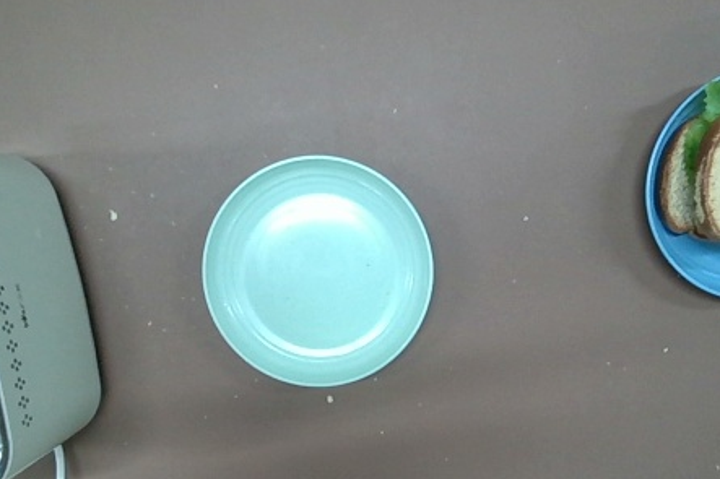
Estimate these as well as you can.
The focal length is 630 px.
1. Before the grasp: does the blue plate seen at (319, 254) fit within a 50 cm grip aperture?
yes
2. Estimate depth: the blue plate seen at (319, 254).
557 mm
